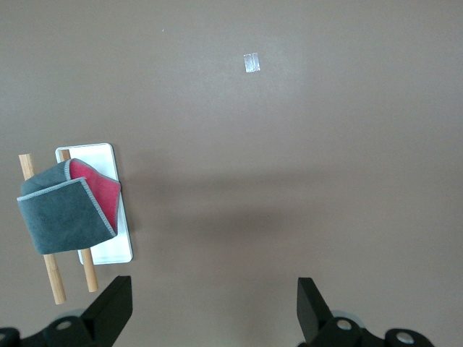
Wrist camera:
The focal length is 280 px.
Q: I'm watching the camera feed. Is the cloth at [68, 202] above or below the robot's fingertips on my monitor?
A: Above.
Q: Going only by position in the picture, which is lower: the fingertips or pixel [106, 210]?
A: The fingertips.
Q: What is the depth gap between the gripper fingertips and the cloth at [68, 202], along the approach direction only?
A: 0.259 meters.
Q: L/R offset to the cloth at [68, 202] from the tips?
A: 0.241 meters to the left.
